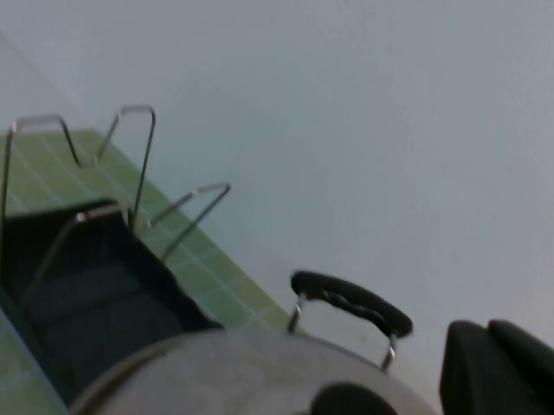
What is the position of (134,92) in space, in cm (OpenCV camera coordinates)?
(-17.6, -15.9, 66.1)

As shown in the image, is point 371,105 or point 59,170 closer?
point 371,105

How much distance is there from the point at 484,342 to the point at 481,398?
0.019 metres

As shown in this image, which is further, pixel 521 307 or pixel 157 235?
pixel 157 235

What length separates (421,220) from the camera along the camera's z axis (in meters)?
0.436

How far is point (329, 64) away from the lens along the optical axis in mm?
454

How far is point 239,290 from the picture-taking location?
0.571 m

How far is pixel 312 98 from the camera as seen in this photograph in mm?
476

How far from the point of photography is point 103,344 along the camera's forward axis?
451 mm

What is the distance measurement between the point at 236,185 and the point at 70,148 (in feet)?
0.782

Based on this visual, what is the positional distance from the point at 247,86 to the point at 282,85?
0.048 m

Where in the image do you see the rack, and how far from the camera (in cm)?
(86, 284), 50.3 cm

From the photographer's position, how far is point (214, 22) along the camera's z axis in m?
0.535

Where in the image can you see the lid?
(234, 381)

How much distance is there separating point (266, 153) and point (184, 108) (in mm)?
131

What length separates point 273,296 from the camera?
0.576m

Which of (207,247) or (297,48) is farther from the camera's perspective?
(207,247)

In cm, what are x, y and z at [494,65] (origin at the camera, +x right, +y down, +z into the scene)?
(15.0, -10.6, 36.3)

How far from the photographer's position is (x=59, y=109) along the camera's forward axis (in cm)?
75.0
